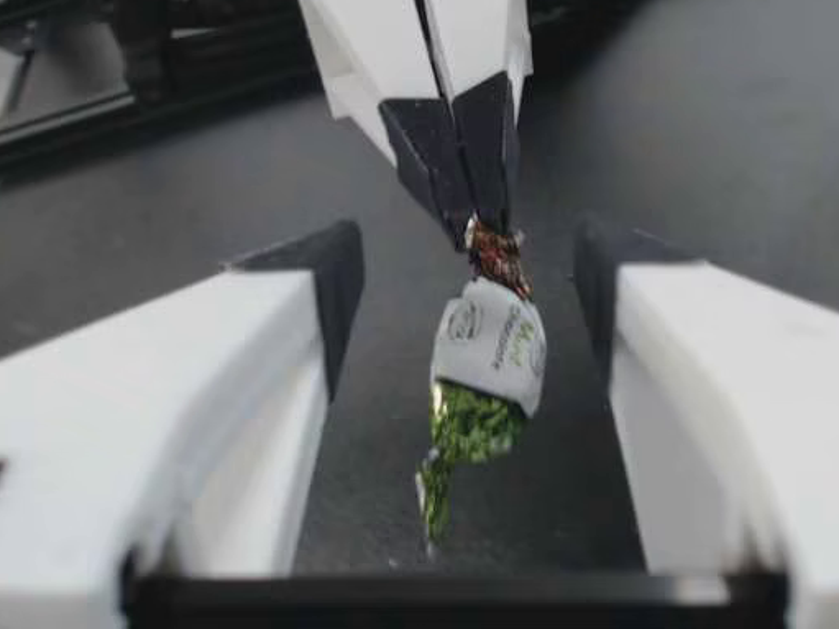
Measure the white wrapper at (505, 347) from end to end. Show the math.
True size ≈ 1.9 cm
Edges: (440, 322), (544, 362)
Apparent size = √((544 − 440)² + (362 − 322)²) = 111 px
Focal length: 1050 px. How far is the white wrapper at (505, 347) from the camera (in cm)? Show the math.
Distance from the camera = focal length × true size / apparent size = 1050 × 1.9 / 111 = 18.0 cm
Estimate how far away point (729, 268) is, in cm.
44.5
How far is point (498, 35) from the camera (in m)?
0.20
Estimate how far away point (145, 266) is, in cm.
55.0
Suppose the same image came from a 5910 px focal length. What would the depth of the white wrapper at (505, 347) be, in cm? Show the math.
Distance from the camera = focal length × true size / apparent size = 5910 × 1.9 / 111 = 101.2 cm
